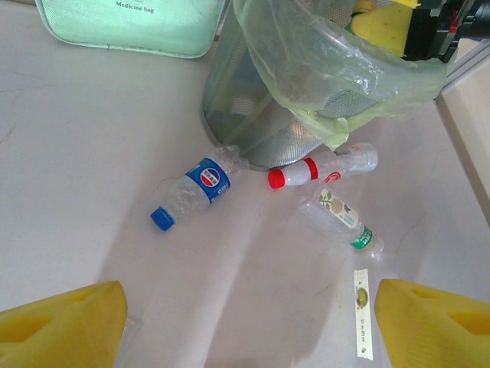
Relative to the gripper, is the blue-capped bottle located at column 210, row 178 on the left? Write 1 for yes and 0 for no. 1
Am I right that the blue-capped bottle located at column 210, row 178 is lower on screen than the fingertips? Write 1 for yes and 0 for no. 0
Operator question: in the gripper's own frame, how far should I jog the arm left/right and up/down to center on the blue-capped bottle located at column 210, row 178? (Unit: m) left by 0.052 m, then down by 0.101 m
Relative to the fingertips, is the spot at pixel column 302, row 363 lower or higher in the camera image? lower
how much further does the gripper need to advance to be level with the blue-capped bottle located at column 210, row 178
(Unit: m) 0.306 m
